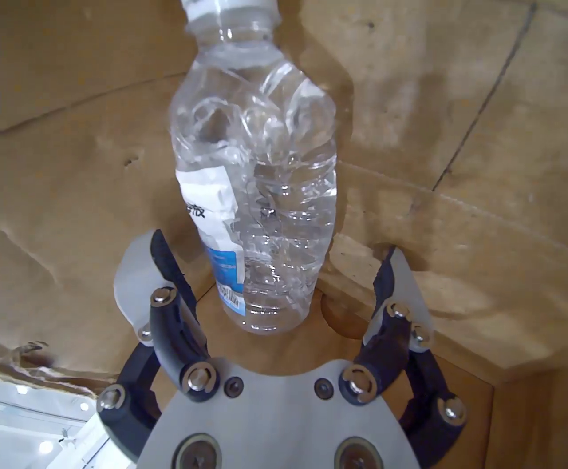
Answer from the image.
depth at the point at (209, 439) (inches): 2.1
